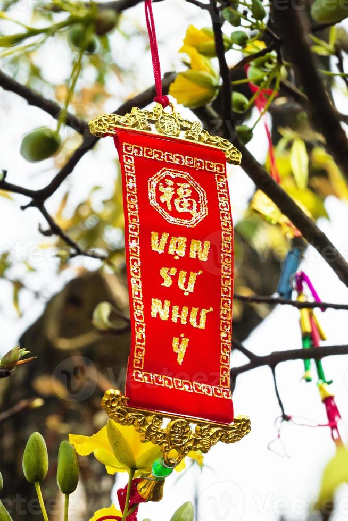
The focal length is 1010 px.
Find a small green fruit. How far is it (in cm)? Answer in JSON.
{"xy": [35, 459], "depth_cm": 43.1}
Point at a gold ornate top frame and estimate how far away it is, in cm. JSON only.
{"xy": [163, 128], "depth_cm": 50.1}
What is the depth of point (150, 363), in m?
0.45
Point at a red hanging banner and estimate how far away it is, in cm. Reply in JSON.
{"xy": [177, 274], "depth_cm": 47.7}
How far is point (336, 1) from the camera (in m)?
0.50
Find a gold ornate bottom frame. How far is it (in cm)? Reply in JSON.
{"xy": [174, 428], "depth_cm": 44.1}
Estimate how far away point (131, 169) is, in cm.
48.5
